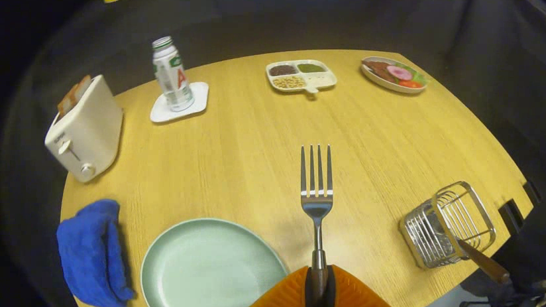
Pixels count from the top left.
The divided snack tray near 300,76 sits 0.501 m from the camera.
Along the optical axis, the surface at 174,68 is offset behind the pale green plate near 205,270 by 0.145 m.
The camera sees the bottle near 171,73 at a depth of 0.369 m.
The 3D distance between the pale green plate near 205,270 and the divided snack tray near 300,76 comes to 0.498 m.
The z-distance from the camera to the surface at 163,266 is 0.219 m.
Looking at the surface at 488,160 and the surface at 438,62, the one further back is the surface at 438,62.
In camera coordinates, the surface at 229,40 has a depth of 0.552 m.
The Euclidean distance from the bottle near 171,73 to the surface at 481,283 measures 2.038 m.
